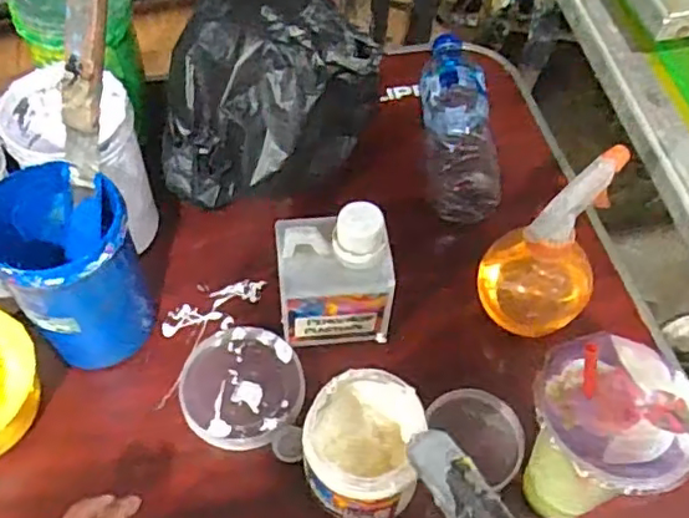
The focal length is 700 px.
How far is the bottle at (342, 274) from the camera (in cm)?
54.2
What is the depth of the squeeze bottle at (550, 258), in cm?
53.9
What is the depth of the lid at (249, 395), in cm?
55.1
